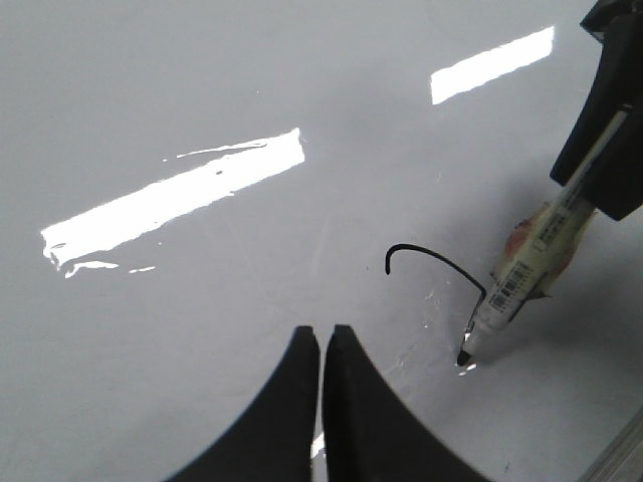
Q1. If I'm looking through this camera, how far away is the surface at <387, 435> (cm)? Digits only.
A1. 7.1

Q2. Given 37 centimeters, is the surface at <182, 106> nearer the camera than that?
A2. yes

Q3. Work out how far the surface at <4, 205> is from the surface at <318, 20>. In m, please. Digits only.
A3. 0.200

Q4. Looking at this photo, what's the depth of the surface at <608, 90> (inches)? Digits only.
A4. 8.2

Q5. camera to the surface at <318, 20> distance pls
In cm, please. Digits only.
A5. 30.5

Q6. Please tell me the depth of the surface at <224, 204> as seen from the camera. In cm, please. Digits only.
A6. 22.8

